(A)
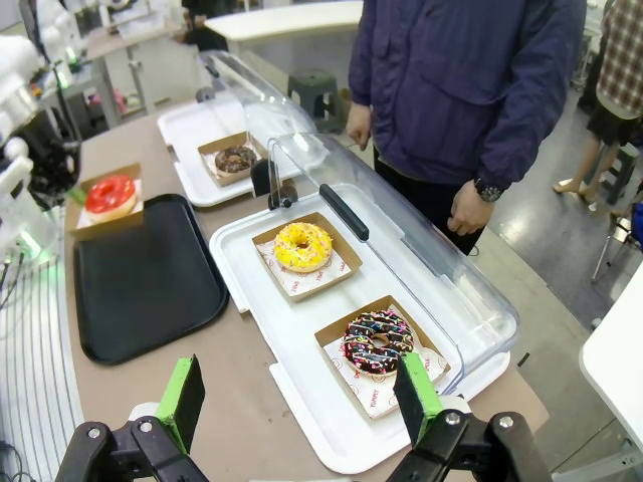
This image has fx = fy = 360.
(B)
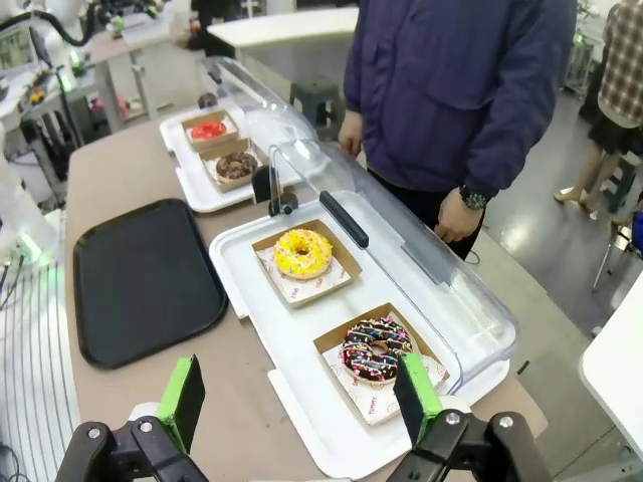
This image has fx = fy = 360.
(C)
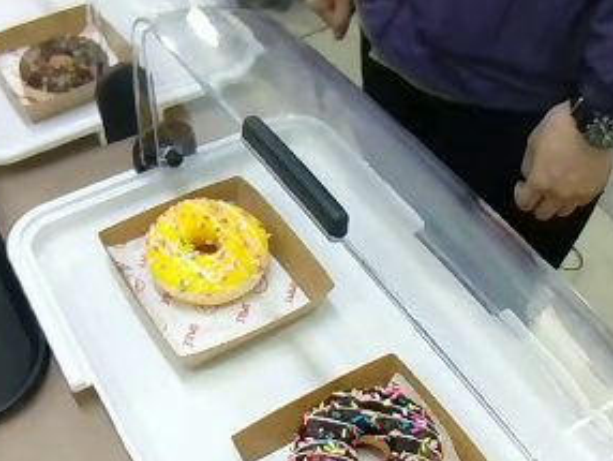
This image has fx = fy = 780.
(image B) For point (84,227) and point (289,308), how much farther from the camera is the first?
0.140 meters.
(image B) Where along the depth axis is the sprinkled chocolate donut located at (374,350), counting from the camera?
0.469 meters.
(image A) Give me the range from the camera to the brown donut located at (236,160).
0.758 meters.
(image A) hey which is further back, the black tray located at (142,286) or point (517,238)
Point (517,238).
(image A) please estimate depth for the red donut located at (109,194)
0.511 meters.
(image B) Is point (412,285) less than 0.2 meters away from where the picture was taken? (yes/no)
No.
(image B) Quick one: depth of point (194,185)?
0.755 meters.
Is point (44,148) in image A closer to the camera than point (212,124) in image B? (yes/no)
Yes.
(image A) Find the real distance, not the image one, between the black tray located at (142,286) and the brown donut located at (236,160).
0.340 meters.
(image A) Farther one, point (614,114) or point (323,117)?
Point (323,117).
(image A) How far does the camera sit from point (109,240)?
0.647 meters.
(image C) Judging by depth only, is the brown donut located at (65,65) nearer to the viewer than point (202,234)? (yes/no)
No.
